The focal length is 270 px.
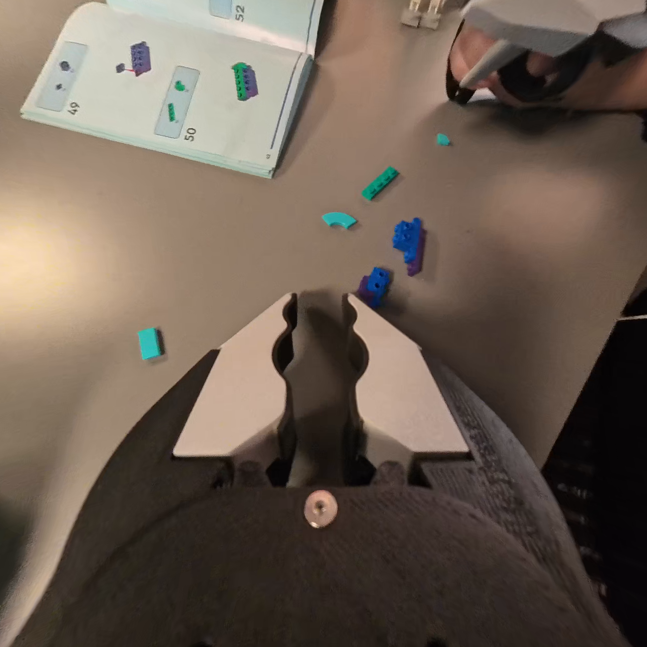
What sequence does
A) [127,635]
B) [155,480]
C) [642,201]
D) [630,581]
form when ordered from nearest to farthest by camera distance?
1. [127,635]
2. [155,480]
3. [630,581]
4. [642,201]

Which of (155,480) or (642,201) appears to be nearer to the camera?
(155,480)

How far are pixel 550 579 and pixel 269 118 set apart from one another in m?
0.246

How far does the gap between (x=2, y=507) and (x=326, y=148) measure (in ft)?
0.867

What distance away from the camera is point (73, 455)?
4.98 inches

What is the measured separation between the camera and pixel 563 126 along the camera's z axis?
22.7cm

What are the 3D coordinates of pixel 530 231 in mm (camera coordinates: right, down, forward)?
(146, -65, 191)

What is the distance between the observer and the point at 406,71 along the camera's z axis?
9.08 inches

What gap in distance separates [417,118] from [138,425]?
26.8 centimetres

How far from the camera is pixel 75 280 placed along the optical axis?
152 millimetres

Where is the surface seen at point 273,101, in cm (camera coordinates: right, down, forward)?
(-3.5, -15.6, 19.1)

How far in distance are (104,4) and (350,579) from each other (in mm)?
372

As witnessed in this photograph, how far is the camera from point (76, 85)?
0.612 ft

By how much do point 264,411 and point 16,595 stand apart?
0.143m

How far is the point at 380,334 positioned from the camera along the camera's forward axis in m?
0.103

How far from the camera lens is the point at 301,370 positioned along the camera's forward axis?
149mm

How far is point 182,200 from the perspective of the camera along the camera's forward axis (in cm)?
17.4

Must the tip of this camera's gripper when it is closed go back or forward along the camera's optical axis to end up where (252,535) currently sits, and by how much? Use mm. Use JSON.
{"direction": "back", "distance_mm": 106}

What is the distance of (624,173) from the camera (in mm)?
216

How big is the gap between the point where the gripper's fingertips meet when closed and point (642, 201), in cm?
26.3

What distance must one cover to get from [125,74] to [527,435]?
1.133ft

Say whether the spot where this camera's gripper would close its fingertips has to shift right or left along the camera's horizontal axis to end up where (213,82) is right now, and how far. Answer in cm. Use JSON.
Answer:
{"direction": "left", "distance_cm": 7.8}

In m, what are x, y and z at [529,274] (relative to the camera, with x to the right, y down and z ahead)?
(0.137, -0.033, 0.181)

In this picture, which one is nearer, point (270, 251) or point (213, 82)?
point (270, 251)

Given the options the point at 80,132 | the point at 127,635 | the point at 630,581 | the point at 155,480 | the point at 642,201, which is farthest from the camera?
the point at 642,201

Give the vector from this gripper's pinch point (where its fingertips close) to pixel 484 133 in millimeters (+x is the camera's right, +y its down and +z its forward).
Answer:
(128, -136, 64)
